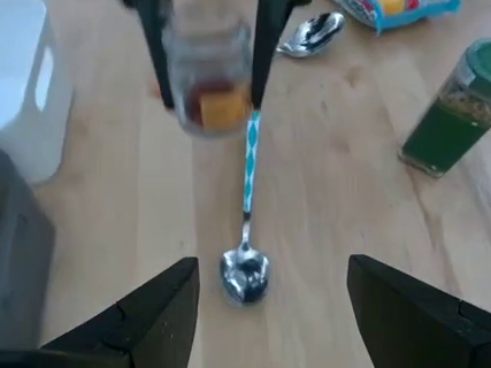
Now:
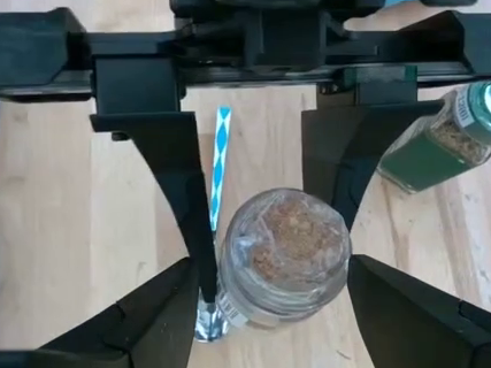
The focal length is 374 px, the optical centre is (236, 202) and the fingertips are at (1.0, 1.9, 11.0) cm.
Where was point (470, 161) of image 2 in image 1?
[483, 122]
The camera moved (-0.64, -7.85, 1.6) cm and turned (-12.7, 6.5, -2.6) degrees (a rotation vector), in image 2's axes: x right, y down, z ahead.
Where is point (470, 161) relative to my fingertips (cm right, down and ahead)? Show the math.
In image 1: (483, 122)
Lens distortion: small
With the camera's turn undone = (483, 122) rotated by (12.7, -6.5, 2.6) degrees = (446, 49)
Disparity in y = 49 - 161 = -112 px
Pixels from centre = 49 - 202 = -153 px
Depth = (focal length * move down - pixels from centre * move ahead) / disparity = (374 * (-7.85) - (-153) * 1.6) / (-112) = (-2935.9 - (-244.8)) / (-112) = -2691.1 / (-112) = 24.0 cm
Right of the camera ~ 15.2 cm
Down from the camera ~ -2.7 cm
Offset = (right, down, depth) - fingertips = (15.2, -2.7, 24.0) - (1.0, 1.9, 11.0) = (14.2, -4.6, 13.0) cm
Is that point where the fingertips would close? no
